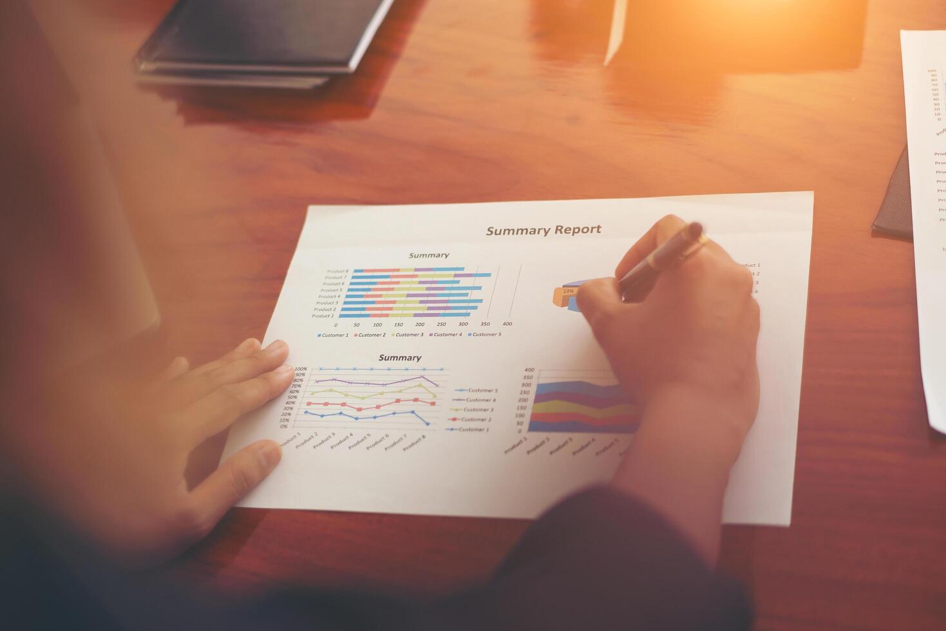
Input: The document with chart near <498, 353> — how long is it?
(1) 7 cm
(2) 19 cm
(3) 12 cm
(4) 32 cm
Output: (4)
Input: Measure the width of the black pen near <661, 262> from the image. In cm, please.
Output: 1 cm.
